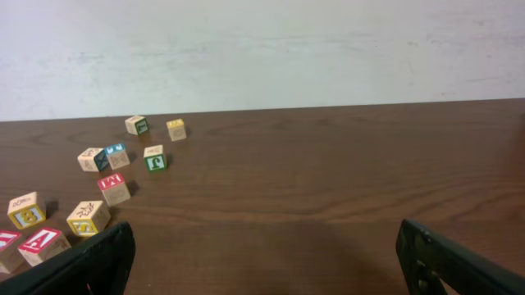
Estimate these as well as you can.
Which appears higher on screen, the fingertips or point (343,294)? The fingertips
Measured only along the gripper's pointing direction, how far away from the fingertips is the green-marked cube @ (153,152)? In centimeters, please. Roughly 30.8 cm
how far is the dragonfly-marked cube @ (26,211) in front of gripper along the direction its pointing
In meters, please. Roughly 0.194 m
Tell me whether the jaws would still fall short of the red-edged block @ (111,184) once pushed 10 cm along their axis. Yep
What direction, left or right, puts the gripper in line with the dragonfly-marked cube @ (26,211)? Left
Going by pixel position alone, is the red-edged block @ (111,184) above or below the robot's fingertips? Above
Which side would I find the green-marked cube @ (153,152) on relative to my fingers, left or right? Left
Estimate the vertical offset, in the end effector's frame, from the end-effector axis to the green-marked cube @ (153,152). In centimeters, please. Down by 11.3 cm
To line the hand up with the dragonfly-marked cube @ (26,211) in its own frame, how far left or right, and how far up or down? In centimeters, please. Left by 29.6 cm, down by 14.2 cm
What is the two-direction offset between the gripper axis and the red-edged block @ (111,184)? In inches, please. Left by 7.9 in, down by 4.9 in
